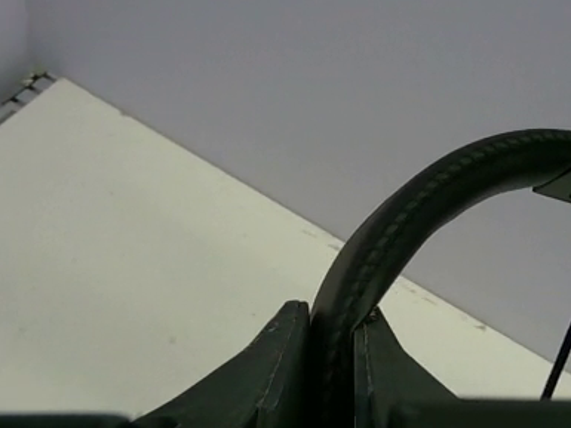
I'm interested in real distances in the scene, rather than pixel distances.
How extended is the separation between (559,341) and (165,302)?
51.2 cm

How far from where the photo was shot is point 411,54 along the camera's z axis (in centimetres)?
56.7

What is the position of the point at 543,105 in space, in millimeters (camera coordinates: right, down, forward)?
(249, -105, 541)

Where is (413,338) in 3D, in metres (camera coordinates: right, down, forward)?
(0.164, 0.160, 0.725)

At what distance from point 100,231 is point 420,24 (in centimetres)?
41.0

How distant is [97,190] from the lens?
0.707 metres

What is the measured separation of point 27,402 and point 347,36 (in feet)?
1.516

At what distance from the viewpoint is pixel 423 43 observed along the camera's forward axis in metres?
0.553

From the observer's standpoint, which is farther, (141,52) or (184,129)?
(184,129)

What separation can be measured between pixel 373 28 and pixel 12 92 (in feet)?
1.552

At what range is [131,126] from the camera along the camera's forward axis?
0.778 meters

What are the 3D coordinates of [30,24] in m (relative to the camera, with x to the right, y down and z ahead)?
(-0.306, -0.228, 0.752)

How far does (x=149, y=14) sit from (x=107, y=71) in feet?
0.384

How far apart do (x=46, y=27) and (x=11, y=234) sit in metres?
0.268

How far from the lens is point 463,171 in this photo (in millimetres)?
137

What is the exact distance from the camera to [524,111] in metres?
0.553

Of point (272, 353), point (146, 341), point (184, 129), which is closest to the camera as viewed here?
point (272, 353)

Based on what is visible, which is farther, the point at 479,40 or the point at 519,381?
the point at 519,381

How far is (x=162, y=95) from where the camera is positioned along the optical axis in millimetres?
742

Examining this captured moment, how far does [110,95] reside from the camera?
2.557 ft

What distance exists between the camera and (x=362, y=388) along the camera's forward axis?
0.287 feet

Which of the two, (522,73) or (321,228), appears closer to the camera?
(522,73)

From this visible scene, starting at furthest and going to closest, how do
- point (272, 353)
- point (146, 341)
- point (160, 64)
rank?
point (160, 64) → point (146, 341) → point (272, 353)
